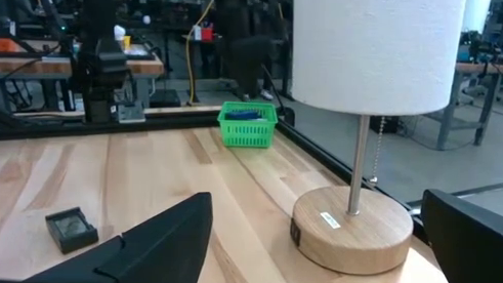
1. is the lamp near (379, 19) on the gripper's right side
Yes
2. Tell me how far into the scene the lamp near (379, 19) sits, measured from the camera. Give it in centimetres. Write numbers in words.
Twenty-five centimetres
3. Please report the up or down distance, in the wrist camera image, between the gripper's pointing line and the lamp near (379, 19). Give it in centimetres. Write numbers in words.
Six centimetres up
